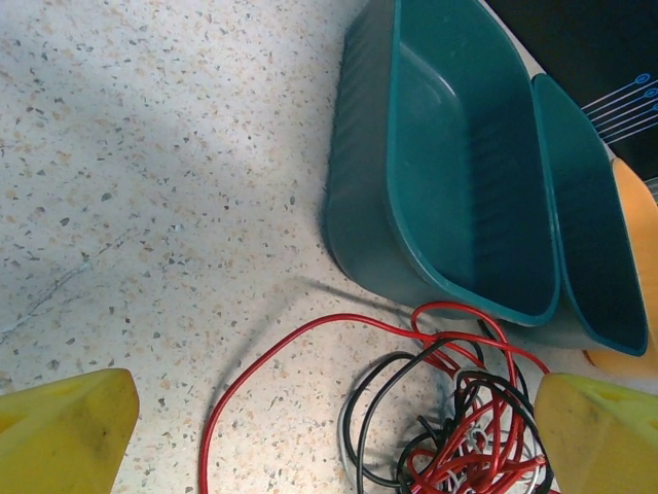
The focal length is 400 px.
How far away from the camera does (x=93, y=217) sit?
0.527 feet

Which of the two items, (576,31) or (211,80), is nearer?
(211,80)

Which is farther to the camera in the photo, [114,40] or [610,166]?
[610,166]

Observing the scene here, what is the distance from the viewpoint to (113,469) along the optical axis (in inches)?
3.39

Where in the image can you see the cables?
(463, 438)

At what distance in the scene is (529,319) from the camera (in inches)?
8.86

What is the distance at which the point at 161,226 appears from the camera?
17.7 cm

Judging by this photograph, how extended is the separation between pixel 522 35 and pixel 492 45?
0.919ft

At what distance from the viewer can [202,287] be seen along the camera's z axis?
0.182m

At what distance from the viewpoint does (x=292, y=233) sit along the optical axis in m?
0.221

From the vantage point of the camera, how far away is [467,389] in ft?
0.773

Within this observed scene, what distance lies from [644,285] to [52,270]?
0.611m

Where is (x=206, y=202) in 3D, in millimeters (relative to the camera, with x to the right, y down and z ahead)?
(-59, -21, 194)

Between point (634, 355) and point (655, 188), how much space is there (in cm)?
61.9

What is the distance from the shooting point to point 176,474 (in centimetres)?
15.5

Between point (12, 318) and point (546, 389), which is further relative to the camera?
point (12, 318)

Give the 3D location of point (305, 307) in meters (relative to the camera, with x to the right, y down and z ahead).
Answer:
(-0.012, 0.032, 0.214)

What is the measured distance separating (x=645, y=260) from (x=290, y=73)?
0.513m
